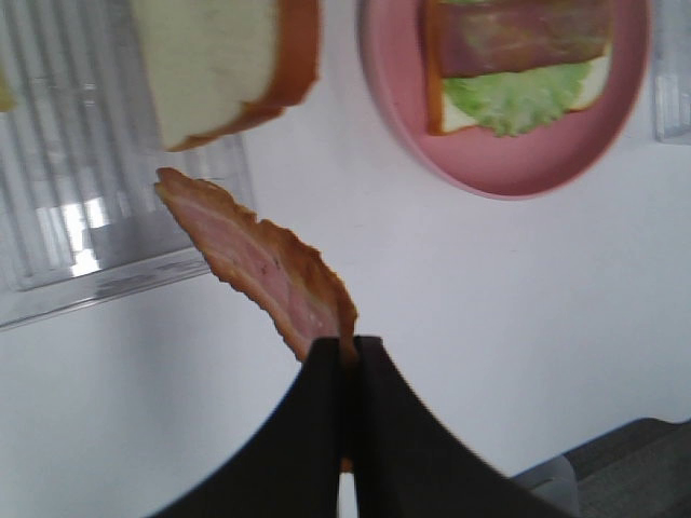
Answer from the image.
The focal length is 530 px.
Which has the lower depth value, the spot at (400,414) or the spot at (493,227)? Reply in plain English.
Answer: The spot at (400,414).
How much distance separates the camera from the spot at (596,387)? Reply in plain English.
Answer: The spot at (596,387) sits about 43.0 cm away.
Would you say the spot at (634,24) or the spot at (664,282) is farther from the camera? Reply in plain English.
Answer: The spot at (664,282).
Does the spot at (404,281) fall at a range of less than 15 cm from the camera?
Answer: No
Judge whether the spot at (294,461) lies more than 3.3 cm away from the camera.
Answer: Yes
